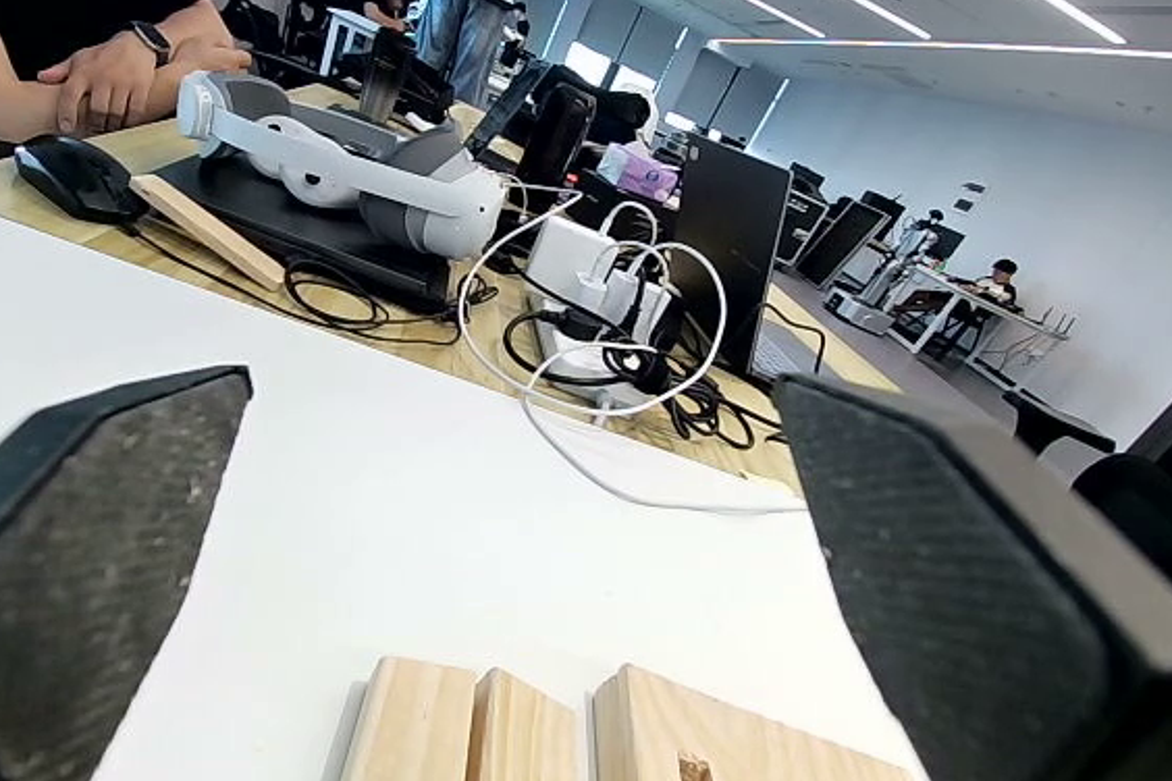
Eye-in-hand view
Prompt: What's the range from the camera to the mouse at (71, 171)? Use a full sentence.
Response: The z-distance from the camera to the mouse at (71, 171) is 470 millimetres.

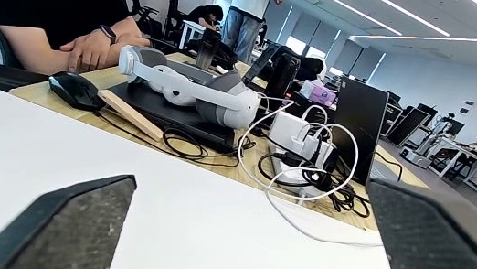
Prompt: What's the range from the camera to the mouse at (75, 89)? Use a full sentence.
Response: The z-distance from the camera to the mouse at (75, 89) is 479 millimetres.

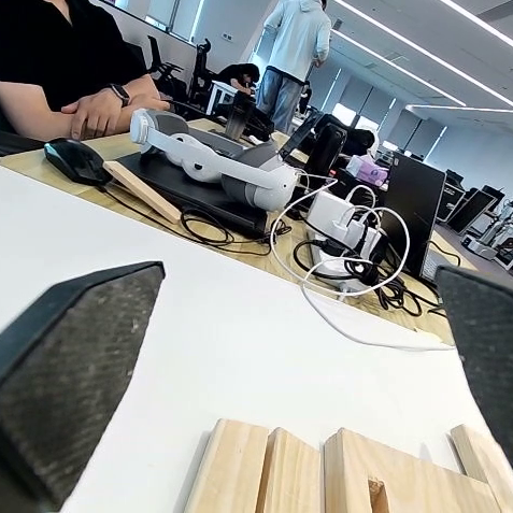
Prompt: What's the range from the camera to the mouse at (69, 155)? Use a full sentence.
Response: The z-distance from the camera to the mouse at (69, 155) is 450 millimetres.

